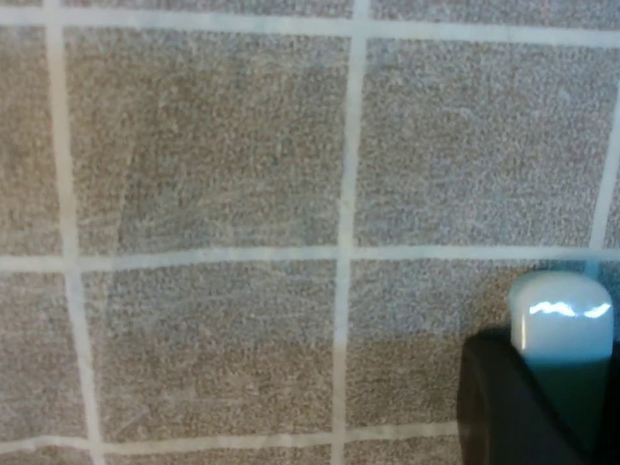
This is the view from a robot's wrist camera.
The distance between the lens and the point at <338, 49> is 9.4 cm.
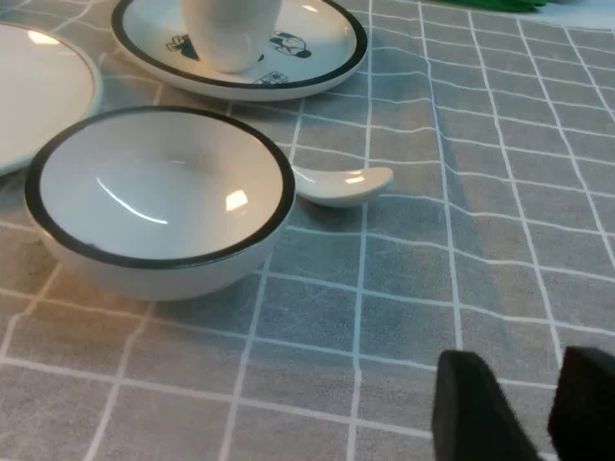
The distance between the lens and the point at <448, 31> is 53.5 cm.
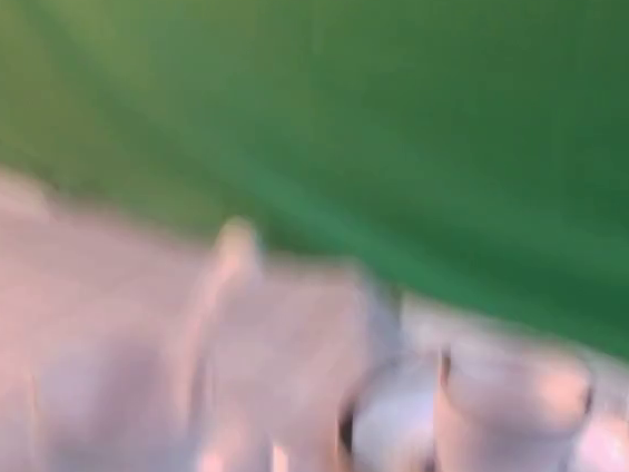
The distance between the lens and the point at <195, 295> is 62.0 cm.
